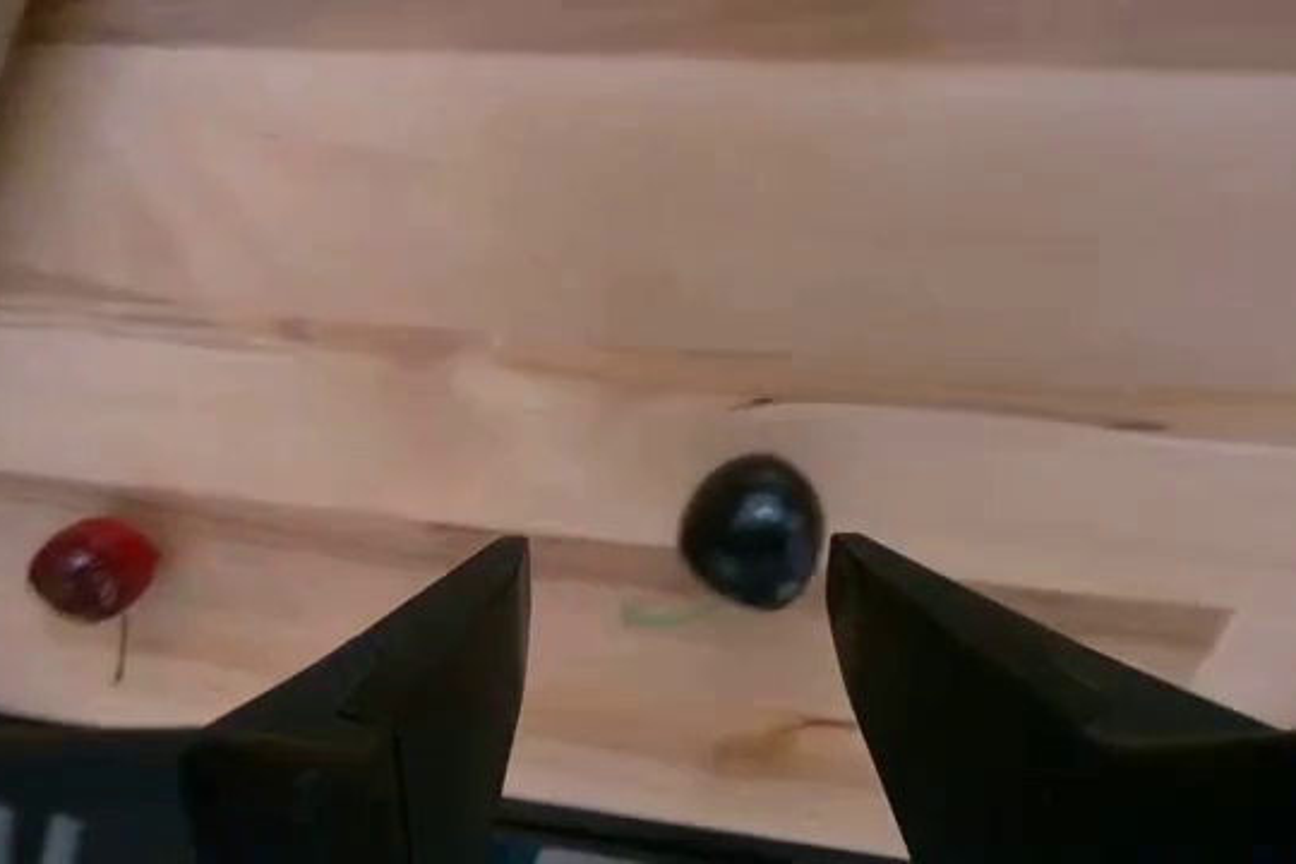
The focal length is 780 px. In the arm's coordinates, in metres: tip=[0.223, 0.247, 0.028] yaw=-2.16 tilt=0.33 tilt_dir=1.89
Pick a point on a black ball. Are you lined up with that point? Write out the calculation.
Black ball: at (752, 526)
Going straight down, the gripper lands at: (719, 418)
Gap right in the picture: about 0.007 m
Gap up in the picture: about -0.009 m
Picture right, in the arm's axes = (cos(yaw), sin(yaw)) = (cos(-2.16), sin(-2.16)) = (-0.556, -0.831)
Picture up, in the arm's axes = (-sin(yaw), cos(yaw)) = (0.831, -0.556)
Move = gap right * picture right + gap up * picture up = 0.007 * (-0.556, -0.831) + (-0.009) * (0.831, -0.556) = (-0.011, -0.001) m
Goal = tip + move = (0.223, 0.247) + (-0.011, -0.001) = (0.212, 0.246) m
Distance to move = sqrt((-0.011)^2 + (-0.001)^2) = 0.011 m
Lined up (within 0.02 m)? 0.011 < 0.02, so yes
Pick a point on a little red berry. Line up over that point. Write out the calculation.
Little red berry: at (97, 562)
Going straight down, the gripper lands at: (719, 418)
Gap right in the picture: about -0.128 m
Gap up in the picture: about -0.040 m
Picture right, in the arm's axes = (cos(yaw), sin(yaw)) = (cos(-2.16), sin(-2.16)) = (-0.556, -0.831)
Picture up, in the arm's axes = (-sin(yaw), cos(yaw)) = (0.831, -0.556)
Move = gap right * picture right + gap up * picture up = -0.128 * (-0.556, -0.831) + (-0.040) * (0.831, -0.556) = (0.038, 0.129) m
Goal = tip + move = (0.223, 0.247) + (0.038, 0.129) = (0.261, 0.376) m
Distance to move = sqrt(0.038^2 + 0.129^2) = 0.134 m
Lined up already (within 0.02 m)? 0.134 >= 0.02, so no
